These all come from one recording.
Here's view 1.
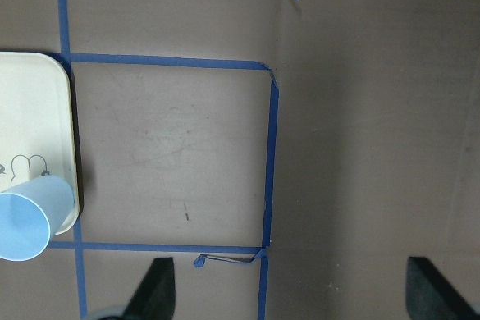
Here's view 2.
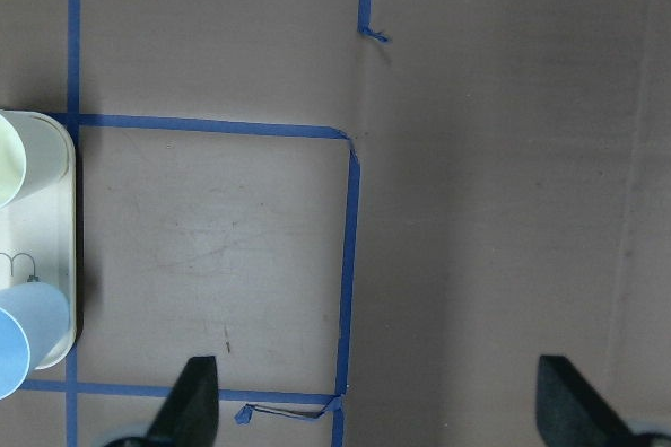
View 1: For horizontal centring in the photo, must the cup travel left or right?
Right

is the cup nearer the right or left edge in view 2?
Left

